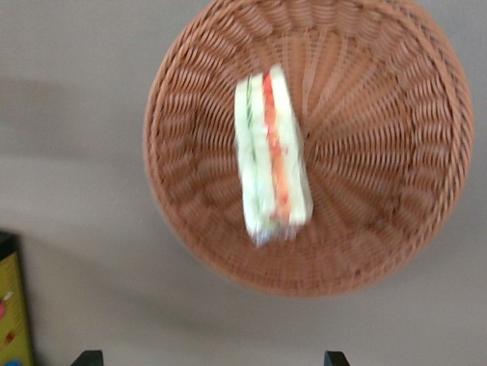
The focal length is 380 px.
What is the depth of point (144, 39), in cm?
37.1
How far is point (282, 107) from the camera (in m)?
0.309
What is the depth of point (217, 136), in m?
0.387
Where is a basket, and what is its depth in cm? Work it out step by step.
Pixel: (396, 145)
Edges: (145, 148), (470, 148)
Span in the image = 470 - 145 = 325 px
Physical span ≈ 29.0 cm
Depth = focal length · physical span / span in the image = 380 · 29.0 / 325 = 33.9 cm
